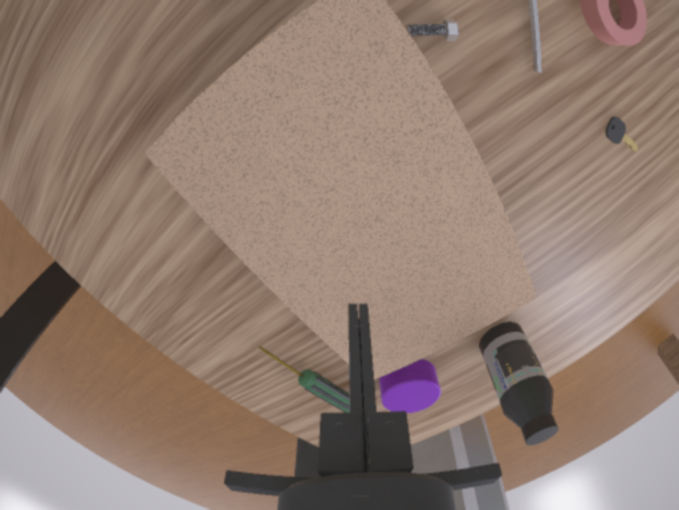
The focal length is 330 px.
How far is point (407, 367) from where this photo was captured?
11.93 inches

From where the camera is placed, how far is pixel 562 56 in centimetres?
16.6

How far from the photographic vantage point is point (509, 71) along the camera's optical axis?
17.6 centimetres

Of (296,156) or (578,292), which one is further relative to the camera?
(578,292)

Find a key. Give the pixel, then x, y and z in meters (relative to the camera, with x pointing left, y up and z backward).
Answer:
(618, 133), at (-0.222, 0.097, -0.187)

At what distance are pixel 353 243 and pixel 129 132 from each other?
0.18 meters

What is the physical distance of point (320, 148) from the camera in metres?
0.18

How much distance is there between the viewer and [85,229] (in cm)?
23.8

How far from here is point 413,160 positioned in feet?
0.59

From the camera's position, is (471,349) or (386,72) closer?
(386,72)

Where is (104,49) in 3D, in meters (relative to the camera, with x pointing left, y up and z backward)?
(0.167, 0.145, -0.163)

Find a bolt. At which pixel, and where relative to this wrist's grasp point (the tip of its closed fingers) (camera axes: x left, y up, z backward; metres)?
(435, 29), offset (-0.047, 0.161, 0.012)

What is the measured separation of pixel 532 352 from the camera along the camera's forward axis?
0.26 meters

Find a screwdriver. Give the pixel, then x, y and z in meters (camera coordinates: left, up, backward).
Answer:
(318,385), at (0.020, -0.129, -0.312)

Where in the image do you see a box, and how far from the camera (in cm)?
(350, 185), 19.0 cm

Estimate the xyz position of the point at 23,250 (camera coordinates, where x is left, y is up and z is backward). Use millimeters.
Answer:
(1754, 26, -1256)

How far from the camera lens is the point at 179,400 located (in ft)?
6.08

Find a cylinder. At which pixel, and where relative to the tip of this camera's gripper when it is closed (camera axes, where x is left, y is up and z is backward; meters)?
[410, 387], offset (-0.057, -0.095, -0.122)

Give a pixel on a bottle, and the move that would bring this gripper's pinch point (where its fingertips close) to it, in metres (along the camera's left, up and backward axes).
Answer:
[519, 381], offset (-0.139, -0.075, -0.064)

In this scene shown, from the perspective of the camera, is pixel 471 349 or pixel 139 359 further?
pixel 139 359

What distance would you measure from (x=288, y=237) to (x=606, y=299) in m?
0.34

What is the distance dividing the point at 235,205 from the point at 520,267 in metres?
0.20

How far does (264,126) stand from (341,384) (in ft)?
0.88
